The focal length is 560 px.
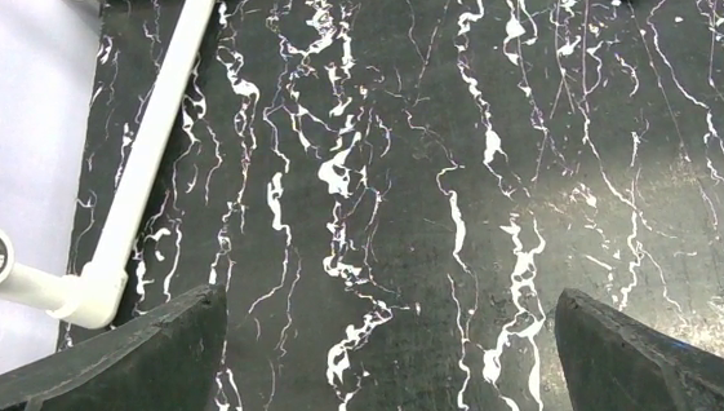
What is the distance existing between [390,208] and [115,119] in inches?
12.29

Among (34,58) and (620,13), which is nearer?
(620,13)

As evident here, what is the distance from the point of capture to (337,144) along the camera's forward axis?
1.522ft

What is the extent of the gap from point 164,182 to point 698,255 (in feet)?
1.401

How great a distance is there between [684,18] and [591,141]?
0.405 ft

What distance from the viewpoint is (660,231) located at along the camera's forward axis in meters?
0.348

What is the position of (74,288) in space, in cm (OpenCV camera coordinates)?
(-21.2, 6.2, 42.3)

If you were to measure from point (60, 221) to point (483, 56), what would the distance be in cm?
40.8

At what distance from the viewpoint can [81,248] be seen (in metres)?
0.508

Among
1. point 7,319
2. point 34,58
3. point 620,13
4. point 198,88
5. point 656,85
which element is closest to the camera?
point 656,85

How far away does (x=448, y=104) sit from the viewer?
0.444 m

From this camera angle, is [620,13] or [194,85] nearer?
[620,13]

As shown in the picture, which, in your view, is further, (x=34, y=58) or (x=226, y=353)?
(x=34, y=58)

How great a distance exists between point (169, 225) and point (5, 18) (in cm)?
27.9

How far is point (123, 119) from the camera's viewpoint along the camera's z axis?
563 mm

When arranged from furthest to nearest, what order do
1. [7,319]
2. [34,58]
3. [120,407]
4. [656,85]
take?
[34,58], [7,319], [656,85], [120,407]

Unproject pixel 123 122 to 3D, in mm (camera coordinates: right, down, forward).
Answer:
(-231, -80, 561)

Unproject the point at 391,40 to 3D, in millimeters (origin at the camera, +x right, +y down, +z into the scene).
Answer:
(27, -143, 493)

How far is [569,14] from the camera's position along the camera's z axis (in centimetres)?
44.3

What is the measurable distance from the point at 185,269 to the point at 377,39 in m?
0.256

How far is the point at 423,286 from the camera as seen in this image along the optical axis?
387 millimetres

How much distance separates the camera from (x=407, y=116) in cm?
45.3

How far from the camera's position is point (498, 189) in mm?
399
